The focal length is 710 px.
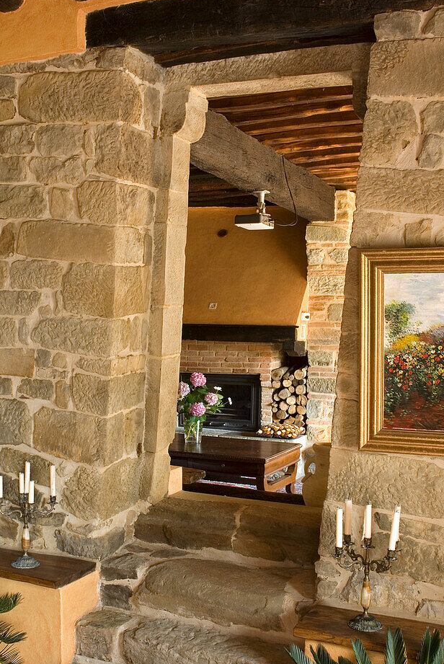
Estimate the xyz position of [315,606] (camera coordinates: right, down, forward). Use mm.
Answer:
(361, 1063, 2715)

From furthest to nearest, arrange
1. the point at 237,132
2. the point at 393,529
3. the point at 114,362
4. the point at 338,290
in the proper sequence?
1. the point at 338,290
2. the point at 237,132
3. the point at 114,362
4. the point at 393,529

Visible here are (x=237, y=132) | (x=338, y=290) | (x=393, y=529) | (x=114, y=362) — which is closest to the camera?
(x=393, y=529)

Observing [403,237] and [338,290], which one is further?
[338,290]

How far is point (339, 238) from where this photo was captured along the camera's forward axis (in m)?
6.94

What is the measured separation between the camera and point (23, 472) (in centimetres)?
329

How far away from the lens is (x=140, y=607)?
311 cm

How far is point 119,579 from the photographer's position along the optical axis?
3.14 m

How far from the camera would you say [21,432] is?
3282 millimetres

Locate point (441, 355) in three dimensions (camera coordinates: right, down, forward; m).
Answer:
(0.81, 0.09, 2.62)

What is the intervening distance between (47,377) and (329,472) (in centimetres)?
135

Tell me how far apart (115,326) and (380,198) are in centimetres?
124

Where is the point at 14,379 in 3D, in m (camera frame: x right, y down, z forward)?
(-0.97, 0.22, 3.29)

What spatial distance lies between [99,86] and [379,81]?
122 centimetres

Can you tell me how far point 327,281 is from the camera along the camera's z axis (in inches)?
280

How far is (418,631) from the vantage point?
8.19ft

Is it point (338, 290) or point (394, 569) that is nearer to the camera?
point (394, 569)

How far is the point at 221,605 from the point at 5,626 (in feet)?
3.07

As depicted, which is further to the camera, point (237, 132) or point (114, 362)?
point (237, 132)

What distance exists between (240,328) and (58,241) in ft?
14.9

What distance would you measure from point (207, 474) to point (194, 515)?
238 cm

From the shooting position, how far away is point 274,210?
25.1 feet

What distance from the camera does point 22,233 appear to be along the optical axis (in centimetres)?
325
